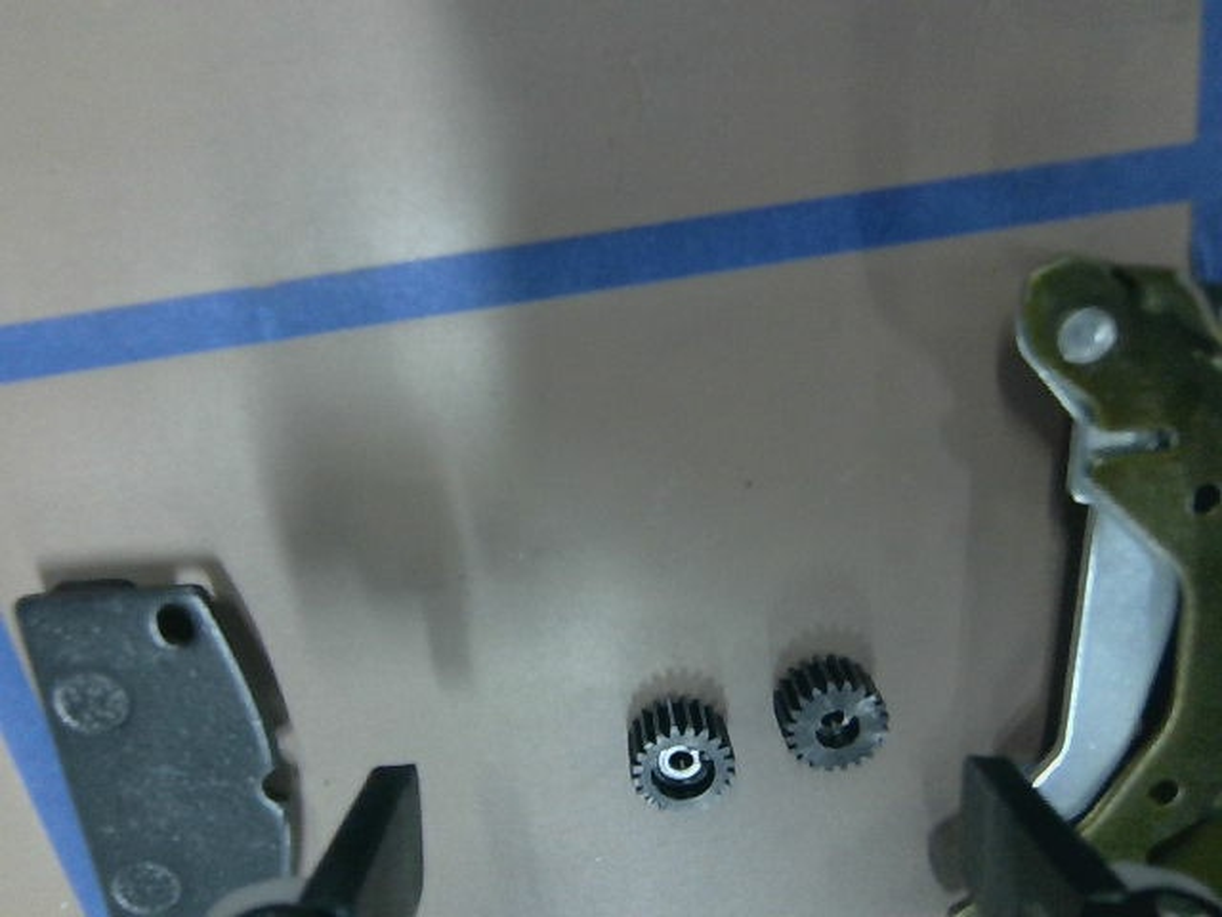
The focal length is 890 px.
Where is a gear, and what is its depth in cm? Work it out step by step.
Location: (829, 705)
Opposite edges: (807, 661), (854, 763)
Size in pixels = √((854 - 807)² + (763 - 661)²) = 112 px
Real size ≈ 2.3 cm
Depth = focal length · real size / size in pixels = 890 · 2.3 / 112 = 18.3 cm
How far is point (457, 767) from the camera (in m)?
0.192
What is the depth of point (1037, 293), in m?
0.146
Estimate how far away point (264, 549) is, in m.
0.173
